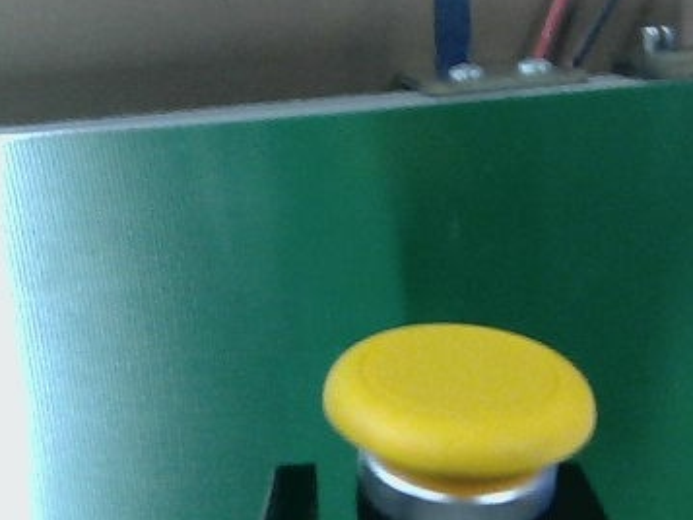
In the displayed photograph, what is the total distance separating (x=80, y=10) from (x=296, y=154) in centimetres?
10.1

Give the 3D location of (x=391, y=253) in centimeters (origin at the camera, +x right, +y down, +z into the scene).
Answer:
(1.0, -0.2, 19.5)

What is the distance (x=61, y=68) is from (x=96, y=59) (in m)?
0.010

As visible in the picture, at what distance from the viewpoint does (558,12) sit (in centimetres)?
24.7

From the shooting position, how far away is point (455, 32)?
251mm

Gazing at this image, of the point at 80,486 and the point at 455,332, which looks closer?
the point at 455,332

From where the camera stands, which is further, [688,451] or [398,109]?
[688,451]

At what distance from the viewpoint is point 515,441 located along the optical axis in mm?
138

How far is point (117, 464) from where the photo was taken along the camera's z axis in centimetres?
20.8

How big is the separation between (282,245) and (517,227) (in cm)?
5.1

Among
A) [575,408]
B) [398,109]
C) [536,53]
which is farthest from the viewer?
[536,53]

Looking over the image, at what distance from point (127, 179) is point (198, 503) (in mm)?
76

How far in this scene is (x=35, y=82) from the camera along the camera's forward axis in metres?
0.255

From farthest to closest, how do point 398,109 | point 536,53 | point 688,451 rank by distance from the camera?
point 536,53 → point 688,451 → point 398,109

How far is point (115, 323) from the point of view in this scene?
7.86 inches

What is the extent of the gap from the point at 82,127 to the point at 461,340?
0.091 metres

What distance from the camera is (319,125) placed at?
18.7 cm

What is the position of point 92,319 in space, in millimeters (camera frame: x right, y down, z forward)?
(-55, 13, 199)

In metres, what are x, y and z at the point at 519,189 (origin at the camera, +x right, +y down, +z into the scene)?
(0.037, -0.015, 0.191)

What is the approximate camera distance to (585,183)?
0.190 meters

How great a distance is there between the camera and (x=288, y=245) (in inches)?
7.66

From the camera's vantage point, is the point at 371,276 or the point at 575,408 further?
the point at 371,276

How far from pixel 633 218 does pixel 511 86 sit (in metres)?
0.039
